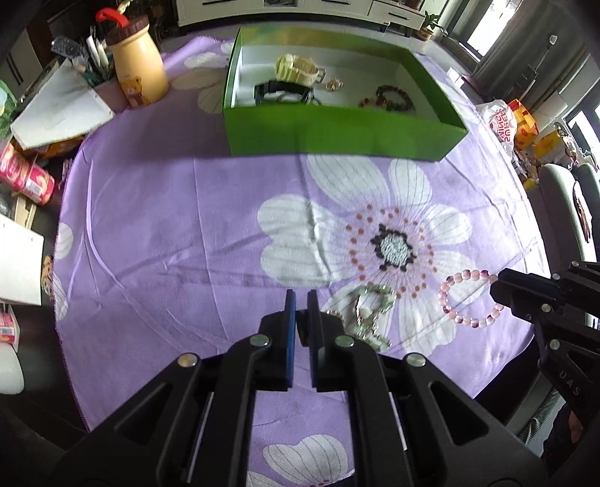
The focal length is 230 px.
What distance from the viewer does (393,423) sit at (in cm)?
3.8

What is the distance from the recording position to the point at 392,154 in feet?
0.826

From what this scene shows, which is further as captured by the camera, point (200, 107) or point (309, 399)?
point (200, 107)

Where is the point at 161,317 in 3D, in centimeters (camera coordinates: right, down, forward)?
(-12.5, 7.2, 17.3)

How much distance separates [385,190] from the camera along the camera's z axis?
242mm

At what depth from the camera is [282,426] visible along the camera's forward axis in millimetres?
158

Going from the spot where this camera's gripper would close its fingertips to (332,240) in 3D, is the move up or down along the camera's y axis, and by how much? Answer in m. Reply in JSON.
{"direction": "up", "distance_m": 0.033}

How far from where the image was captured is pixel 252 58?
27.5 cm

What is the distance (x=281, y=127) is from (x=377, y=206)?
0.126 metres

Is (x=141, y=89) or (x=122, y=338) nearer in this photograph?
(x=122, y=338)

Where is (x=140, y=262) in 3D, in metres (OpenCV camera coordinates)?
(-0.155, 0.024, 0.183)

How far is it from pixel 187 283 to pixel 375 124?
0.230m

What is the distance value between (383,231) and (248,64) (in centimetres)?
32.2

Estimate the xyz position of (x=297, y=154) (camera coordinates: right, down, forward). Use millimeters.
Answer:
(-2, -91, 241)

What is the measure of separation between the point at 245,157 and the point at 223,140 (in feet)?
0.123

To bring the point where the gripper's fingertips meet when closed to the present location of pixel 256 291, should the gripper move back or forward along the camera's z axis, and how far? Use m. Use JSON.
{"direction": "forward", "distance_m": 0.063}

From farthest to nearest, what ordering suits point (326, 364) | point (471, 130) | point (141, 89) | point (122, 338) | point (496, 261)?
point (471, 130) > point (496, 261) > point (141, 89) > point (122, 338) > point (326, 364)

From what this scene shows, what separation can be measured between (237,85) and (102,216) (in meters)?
0.231

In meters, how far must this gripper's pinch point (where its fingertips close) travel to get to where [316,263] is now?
0.080

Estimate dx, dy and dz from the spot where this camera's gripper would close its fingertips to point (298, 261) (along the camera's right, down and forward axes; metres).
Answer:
(-0.001, -0.014, 0.076)

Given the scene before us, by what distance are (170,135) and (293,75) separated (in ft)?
0.579

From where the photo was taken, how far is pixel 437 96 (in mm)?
234

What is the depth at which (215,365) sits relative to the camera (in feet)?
0.211

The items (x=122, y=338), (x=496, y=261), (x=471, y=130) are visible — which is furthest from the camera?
(x=471, y=130)

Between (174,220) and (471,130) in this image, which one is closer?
(174,220)

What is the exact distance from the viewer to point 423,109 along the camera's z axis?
0.275m

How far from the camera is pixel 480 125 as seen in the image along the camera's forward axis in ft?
1.115
